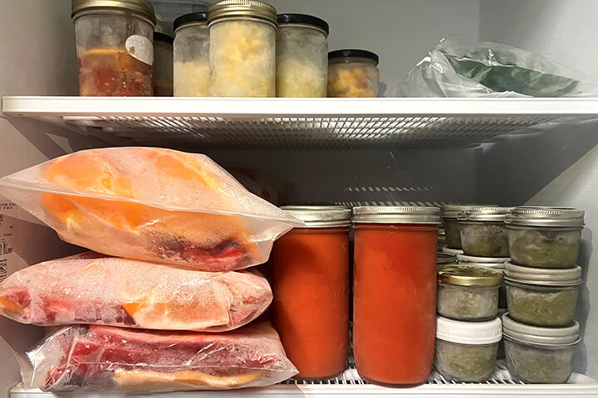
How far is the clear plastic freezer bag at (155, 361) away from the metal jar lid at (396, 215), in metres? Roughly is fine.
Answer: 0.27 metres
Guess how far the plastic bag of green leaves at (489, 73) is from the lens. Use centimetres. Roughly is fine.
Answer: 67 centimetres
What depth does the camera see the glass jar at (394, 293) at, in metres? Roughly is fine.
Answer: 0.60 metres
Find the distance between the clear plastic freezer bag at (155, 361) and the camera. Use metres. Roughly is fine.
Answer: 0.57 metres
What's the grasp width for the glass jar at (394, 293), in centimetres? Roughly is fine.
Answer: 8 centimetres
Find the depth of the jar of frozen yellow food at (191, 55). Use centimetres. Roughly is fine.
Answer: 67 centimetres
